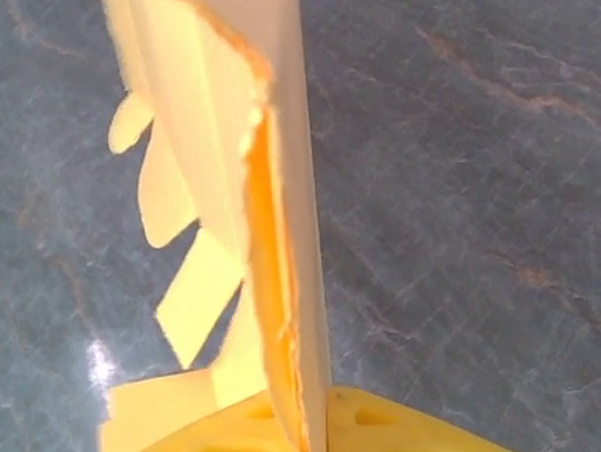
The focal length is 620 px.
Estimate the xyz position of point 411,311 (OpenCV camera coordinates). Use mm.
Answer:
(62, 47, 349)

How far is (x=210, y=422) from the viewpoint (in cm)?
8.0

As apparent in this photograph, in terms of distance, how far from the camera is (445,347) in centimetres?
33.8

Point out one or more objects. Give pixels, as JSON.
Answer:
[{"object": "card", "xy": [291, 218]}]

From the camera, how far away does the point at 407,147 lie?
0.386 m

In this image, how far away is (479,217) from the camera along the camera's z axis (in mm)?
360

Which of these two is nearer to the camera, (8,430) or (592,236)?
(592,236)

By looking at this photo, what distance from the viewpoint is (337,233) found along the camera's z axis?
0.375m

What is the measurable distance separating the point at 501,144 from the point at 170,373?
0.238m

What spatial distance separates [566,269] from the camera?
0.339 meters

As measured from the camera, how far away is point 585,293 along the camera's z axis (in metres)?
0.332

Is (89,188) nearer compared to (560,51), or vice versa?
(560,51)

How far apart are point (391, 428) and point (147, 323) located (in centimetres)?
32.1

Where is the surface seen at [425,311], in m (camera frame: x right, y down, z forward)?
(0.070, 0.047, 0.347)

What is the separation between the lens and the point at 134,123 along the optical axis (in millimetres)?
435

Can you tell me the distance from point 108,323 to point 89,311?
1.6 centimetres

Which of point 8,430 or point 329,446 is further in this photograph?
point 8,430

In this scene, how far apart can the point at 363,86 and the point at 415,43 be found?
0.048 metres
